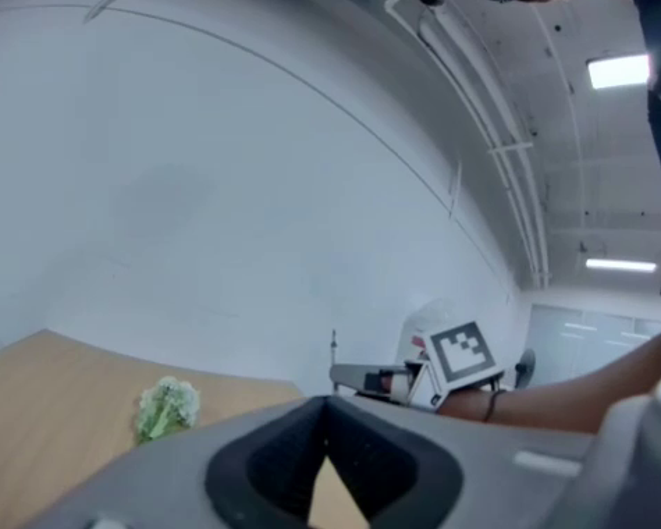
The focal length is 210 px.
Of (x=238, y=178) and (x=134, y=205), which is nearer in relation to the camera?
(x=134, y=205)

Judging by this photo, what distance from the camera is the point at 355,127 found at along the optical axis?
1111 mm

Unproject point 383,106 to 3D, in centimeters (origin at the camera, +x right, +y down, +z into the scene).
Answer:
(36.4, -108.6, 127.4)

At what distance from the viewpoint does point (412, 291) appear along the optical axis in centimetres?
133.6

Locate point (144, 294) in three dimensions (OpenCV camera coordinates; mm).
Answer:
(-623, 83, 551)

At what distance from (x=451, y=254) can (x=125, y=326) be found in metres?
2.093

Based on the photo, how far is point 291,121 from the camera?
0.892 meters

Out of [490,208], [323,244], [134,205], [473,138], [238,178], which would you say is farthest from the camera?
[490,208]

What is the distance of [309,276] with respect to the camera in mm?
911

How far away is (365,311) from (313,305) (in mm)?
318

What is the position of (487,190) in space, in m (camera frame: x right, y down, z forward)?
(2.006, -1.001, 2.337)

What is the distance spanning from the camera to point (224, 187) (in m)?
0.725

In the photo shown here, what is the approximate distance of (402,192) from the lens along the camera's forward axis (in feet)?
4.299

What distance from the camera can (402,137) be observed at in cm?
136.4

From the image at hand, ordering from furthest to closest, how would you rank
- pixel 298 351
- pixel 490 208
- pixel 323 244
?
1. pixel 490 208
2. pixel 323 244
3. pixel 298 351

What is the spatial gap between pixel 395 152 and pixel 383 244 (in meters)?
0.649

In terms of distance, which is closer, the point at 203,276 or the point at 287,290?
the point at 203,276

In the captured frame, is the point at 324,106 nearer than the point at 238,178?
No

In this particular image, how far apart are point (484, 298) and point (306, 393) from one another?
7.837 ft

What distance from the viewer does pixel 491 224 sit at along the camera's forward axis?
2401 millimetres

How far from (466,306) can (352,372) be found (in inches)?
84.74

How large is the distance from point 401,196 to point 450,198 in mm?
728

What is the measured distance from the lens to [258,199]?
79.8cm
